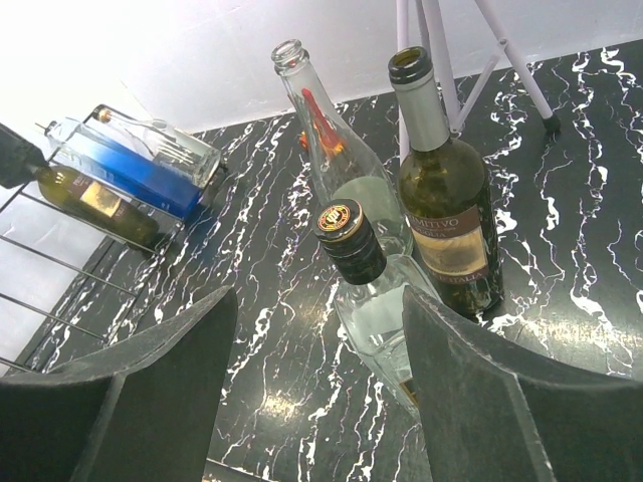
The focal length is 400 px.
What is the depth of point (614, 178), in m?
0.470
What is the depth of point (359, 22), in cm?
71.3
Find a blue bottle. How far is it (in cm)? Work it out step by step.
Pixel: (87, 150)
Edges: (46, 130), (195, 204)
Size in pixels = √((195 - 46)² + (204 - 130)²) = 166 px
Actual size ≈ 29.6 cm
Distance from the camera = focal length · actual size / size in pixels = 400 · 29.6 / 166 = 71.3 cm
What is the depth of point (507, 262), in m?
0.459
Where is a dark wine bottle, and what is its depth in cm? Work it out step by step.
Pixel: (81, 196)
Edges: (84, 219), (102, 185)
Size in pixels = √((102 - 84)² + (219 - 185)²) = 38 px
Actual size ≈ 6.9 cm
Distance from the camera = focal length · actual size / size in pixels = 400 · 6.9 / 38 = 72.6 cm
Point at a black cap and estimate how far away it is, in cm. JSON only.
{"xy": [345, 233], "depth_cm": 20.3}
